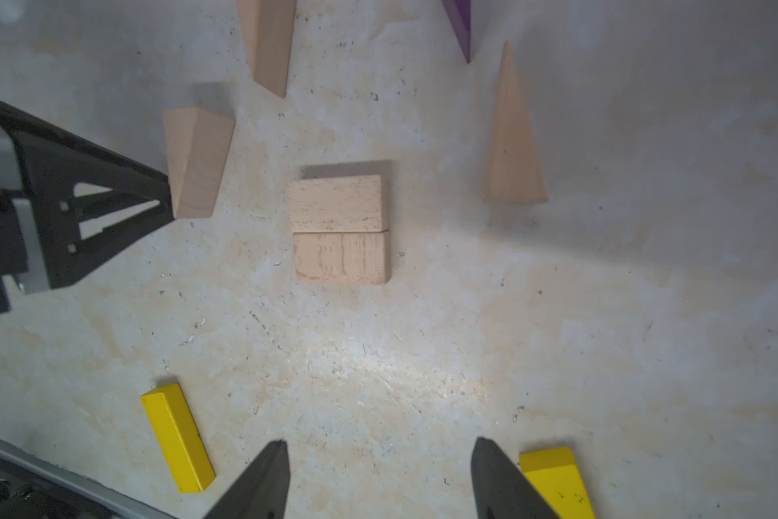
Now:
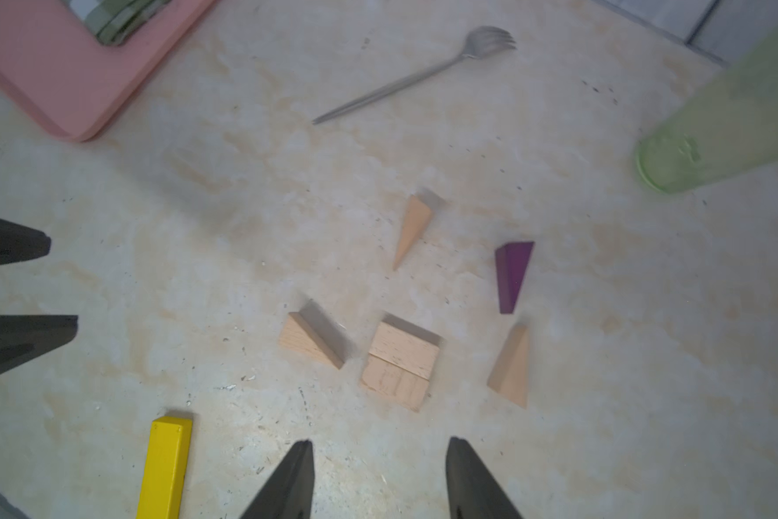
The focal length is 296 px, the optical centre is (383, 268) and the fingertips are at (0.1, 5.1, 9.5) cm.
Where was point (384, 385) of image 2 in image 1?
[326, 266]
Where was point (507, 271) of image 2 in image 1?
out of view
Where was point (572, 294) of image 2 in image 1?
out of view
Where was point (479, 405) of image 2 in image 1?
[480, 235]
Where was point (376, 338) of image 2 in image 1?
[291, 207]
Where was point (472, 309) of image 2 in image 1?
[419, 85]
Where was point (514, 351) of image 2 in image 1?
[499, 116]
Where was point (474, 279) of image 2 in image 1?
[402, 29]
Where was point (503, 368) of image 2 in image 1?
[491, 157]
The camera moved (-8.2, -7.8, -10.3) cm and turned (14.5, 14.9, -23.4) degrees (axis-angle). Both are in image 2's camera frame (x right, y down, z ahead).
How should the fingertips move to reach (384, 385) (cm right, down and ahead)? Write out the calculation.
Match in image 1: (326, 266)
Lens distortion: small
Corrected for the turn = (326, 266) rotated by (-14.5, -14.9, 23.4) degrees = (230, 302)
Shift in x = 230 - 384 = -154 px
Pixels from centre = 230 - 383 = -153 px
Depth = (focal length * move right - pixels from centre * move ahead) / shift = (296 * (-8.2) - (-153) * (-10.3)) / (-154) = (-2427.2 - 1575.9) / (-154) = -4003.1 / (-154) = 26.0 cm
Right of the camera: about 0.1 cm
Down from the camera: about 9.5 cm
From the fingertips = (right, down, depth) - fingertips = (0.1, 9.5, 26.0) - (0.1, 5.1, 9.5) = (0.0, 4.4, 16.5) cm
Would the fingertips close on that exact spot? no
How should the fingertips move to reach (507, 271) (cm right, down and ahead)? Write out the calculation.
Match in image 1: out of view, so can't triangulate
Estimated depth: about 25.7 cm
Right of the camera = (x - centre x) * depth / focal length = (507 - 383) * 25.7 / 296 = 10.8 cm
Down from the camera = (y - centre y) * depth / focal length = (271 - 268) * 25.7 / 296 = 0.3 cm
From the fingertips = (right, down, depth) - fingertips = (10.8, 0.3, 25.7) - (0.1, 5.1, 9.5) = (10.7, -4.8, 16.2) cm
Would the fingertips close on that exact spot? no
